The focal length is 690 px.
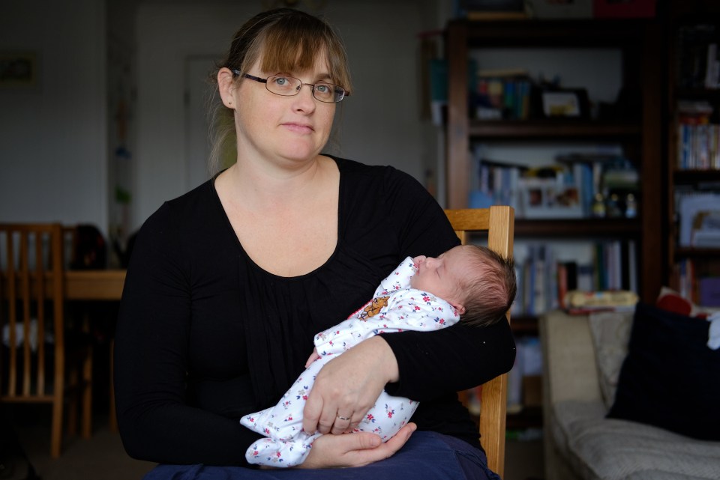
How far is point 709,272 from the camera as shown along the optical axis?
13.1 ft

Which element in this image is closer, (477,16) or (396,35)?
(477,16)

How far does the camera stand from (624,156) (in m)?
4.09

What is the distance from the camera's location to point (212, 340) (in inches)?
49.1

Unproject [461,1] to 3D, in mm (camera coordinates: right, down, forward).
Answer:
(564, -1324, 3811)

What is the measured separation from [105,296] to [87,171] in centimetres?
160

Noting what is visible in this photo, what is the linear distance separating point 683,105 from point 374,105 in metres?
2.54

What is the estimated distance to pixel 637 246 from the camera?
395 cm

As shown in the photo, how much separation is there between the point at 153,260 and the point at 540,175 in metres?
3.14

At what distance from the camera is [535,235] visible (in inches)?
163

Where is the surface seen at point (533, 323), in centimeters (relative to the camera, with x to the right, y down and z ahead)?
(96, 47, 381)

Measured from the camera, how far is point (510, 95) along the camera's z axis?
4.00 meters

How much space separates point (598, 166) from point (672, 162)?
41 cm

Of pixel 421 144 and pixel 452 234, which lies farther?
pixel 421 144

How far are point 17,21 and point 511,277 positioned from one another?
4694 millimetres

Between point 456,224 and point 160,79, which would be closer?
point 456,224

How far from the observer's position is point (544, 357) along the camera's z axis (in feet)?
9.00

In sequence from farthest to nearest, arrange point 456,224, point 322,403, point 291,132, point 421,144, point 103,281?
point 421,144
point 103,281
point 456,224
point 291,132
point 322,403

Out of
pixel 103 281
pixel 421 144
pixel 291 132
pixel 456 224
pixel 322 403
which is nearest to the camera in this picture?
pixel 322 403

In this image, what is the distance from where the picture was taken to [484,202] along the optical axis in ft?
12.8

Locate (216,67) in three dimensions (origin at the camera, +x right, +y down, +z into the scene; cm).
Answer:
(-30, -36, 144)

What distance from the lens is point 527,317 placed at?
12.8ft

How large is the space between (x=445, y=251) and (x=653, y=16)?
3.06 meters
